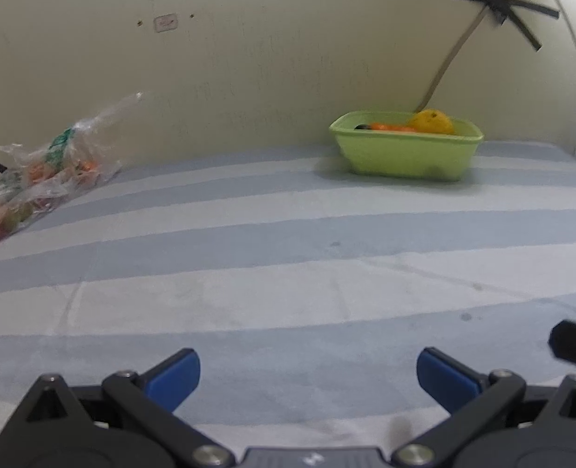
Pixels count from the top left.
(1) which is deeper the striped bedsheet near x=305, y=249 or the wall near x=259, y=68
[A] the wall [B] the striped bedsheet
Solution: A
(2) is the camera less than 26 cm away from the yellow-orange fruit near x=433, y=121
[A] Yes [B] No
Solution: B
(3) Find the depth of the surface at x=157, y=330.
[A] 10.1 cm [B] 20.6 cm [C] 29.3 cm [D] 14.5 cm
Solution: B
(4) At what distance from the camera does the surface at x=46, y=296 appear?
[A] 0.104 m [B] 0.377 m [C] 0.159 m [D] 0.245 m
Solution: D
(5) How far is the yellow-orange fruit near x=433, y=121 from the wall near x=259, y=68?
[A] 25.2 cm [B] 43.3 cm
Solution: A
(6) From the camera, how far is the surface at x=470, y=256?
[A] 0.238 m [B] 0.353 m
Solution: A
